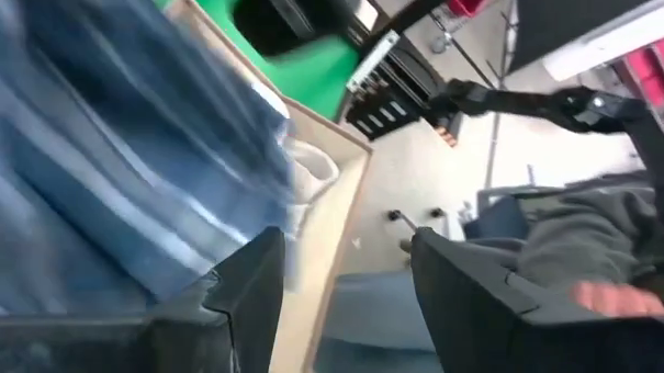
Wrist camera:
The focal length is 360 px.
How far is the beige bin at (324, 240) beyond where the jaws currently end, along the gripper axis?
266 mm
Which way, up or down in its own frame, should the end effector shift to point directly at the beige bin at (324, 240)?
down
